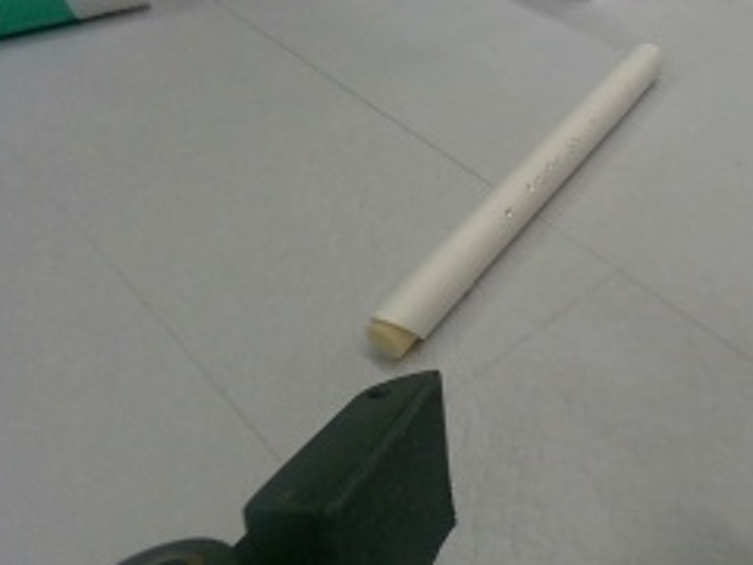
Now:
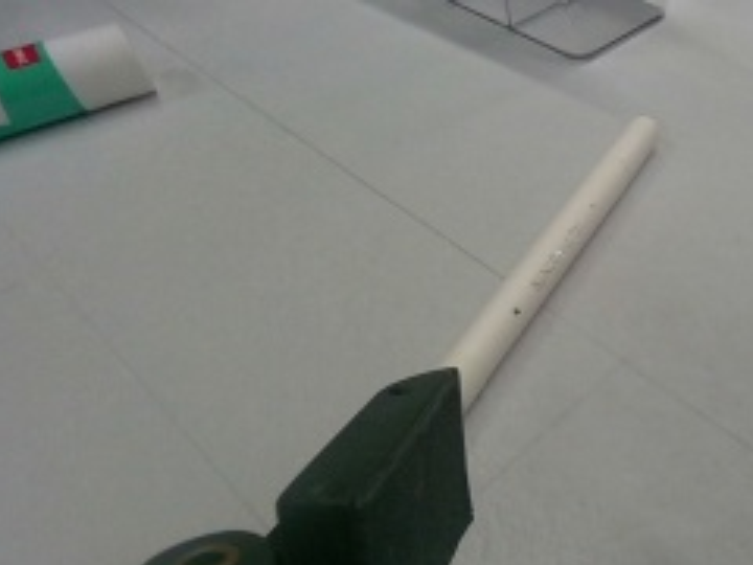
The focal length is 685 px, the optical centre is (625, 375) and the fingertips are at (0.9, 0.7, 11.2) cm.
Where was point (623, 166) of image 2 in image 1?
[625, 89]
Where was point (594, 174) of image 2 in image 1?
[595, 93]
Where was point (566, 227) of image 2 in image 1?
[564, 139]
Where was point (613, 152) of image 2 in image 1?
[616, 73]
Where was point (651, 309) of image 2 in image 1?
[647, 223]
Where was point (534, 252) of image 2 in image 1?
[530, 161]
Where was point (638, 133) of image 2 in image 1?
[642, 57]
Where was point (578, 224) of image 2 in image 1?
[577, 138]
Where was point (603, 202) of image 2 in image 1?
[604, 120]
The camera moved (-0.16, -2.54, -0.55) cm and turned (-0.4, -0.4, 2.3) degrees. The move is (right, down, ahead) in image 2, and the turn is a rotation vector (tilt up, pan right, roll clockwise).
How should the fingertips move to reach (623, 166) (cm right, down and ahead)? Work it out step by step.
Same point in image 1: (625, 89)
Lens distortion: small
With the camera's turn undone = (625, 89) rotated by (0.4, 0.4, -2.3) degrees = (618, 84)
Parallax in y = 84 - 166 = -82 px
Pixels from centre = 84 - 375 = -291 px
Depth = (focal length × move down - pixels from centre × move ahead) / parallax = (685 × (-2.54) - (-291) × (-0.55)) / (-82) = (-1739.9 - 160.05) / (-82) = -1899.95 / (-82) = 23.2 cm
Right of the camera = (x - centre x) × depth / focal length = (623 - 625) × 23.2 / 685 = -0.1 cm
Down from the camera = (y - centre y) × depth / focal length = (166 - 375) × 23.2 / 685 = -7.1 cm
From the fingertips = (right, down, depth) - fingertips = (-0.1, -7.1, 23.2) - (0.9, 0.7, 11.2) = (-1.0, -7.8, 12.0) cm
Between the fingers? no
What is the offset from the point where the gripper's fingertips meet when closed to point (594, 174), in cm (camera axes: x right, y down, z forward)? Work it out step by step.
Same point in image 1: (595, 93)
Lens distortion: small
With the camera's turn undone = (595, 93) rotated by (0.4, 0.4, -2.3) degrees = (588, 89)
Parallax in y = 89 - 174 = -85 px
Pixels from centre = 89 - 375 = -286 px
Depth = (focal length × move down - pixels from centre × move ahead) / parallax = (685 × (-2.54) - (-286) × (-0.55)) / (-85) = (-1739.9 - 157.3) / (-85) = -1897.2 / (-85) = 22.3 cm
Right of the camera = (x - centre x) × depth / focal length = (594 - 625) × 22.3 / 685 = -1.0 cm
Down from the camera = (y - centre y) × depth / focal length = (174 - 375) × 22.3 / 685 = -6.5 cm
From the fingertips = (right, down, depth) - fingertips = (-1.0, -6.5, 22.3) - (0.9, 0.7, 11.2) = (-1.9, -7.2, 11.1) cm
Between the fingers? no
